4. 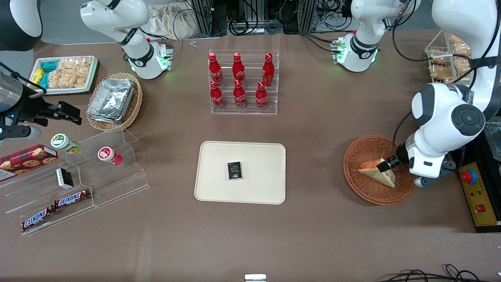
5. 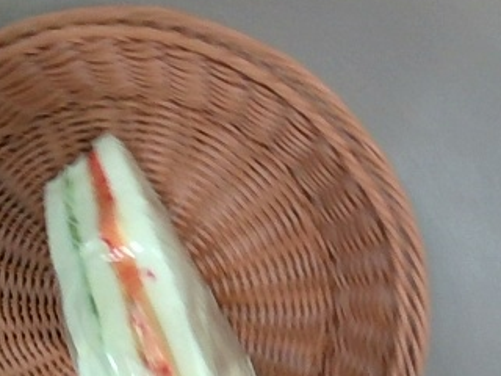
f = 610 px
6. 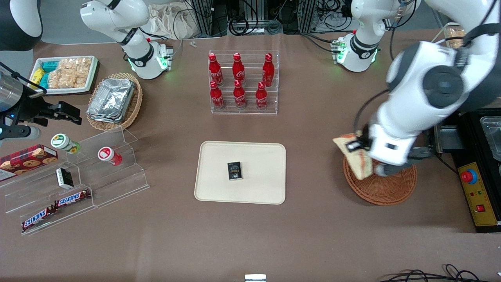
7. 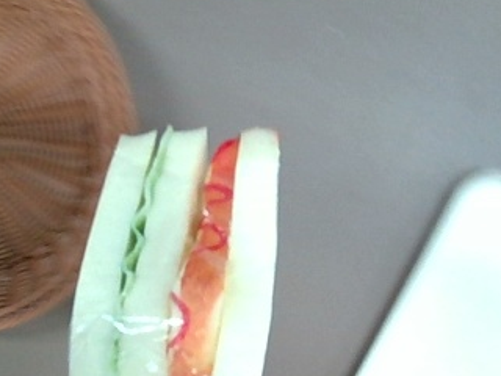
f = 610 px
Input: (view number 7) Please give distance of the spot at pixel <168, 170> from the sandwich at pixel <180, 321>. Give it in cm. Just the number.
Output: 4
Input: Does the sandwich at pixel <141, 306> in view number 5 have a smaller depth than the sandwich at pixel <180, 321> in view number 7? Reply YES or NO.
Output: NO.
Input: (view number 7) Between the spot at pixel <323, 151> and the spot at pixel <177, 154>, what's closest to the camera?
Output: spot at pixel <177, 154>
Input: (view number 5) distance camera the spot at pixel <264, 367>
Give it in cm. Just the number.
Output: 33
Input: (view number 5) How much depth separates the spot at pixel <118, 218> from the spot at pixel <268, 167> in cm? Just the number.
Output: 5
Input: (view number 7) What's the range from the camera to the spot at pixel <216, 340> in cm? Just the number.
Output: 13
